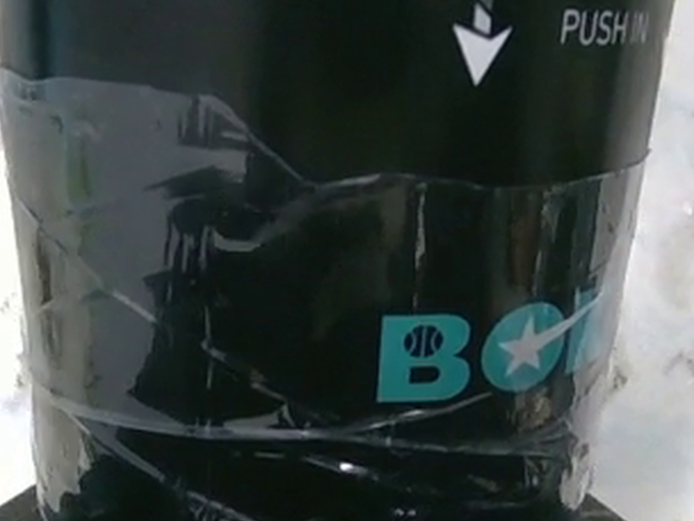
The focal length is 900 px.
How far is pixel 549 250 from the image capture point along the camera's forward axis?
0.246 ft

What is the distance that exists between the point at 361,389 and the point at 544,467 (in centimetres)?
2.2

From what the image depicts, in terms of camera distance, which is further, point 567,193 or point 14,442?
point 14,442

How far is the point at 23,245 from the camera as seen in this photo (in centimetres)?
8.5

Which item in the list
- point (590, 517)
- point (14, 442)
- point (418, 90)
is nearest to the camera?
point (418, 90)

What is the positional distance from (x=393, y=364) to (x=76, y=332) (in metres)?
0.029

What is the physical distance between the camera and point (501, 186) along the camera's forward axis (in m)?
0.071

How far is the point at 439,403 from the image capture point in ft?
0.246

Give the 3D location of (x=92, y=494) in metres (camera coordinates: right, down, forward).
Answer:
(-0.025, 0.023, 0.085)

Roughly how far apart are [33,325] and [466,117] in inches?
1.85

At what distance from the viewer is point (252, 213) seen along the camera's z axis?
0.227 ft

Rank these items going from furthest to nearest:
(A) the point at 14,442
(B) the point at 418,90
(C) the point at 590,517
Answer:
(A) the point at 14,442 > (C) the point at 590,517 > (B) the point at 418,90

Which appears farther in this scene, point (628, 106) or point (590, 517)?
point (590, 517)

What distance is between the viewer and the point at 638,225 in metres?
0.136

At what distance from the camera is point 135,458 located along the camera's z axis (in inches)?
3.13

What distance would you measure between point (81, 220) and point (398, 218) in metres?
0.027

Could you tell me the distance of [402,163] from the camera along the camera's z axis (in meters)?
0.068

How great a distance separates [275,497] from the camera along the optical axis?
76mm

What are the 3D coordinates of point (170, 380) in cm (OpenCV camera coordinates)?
(-1.5, 1.0, 7.5)

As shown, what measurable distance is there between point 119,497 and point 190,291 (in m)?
0.024

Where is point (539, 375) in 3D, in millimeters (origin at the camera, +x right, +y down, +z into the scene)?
(17, 10, 79)

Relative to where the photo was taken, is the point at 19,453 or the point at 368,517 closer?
the point at 368,517
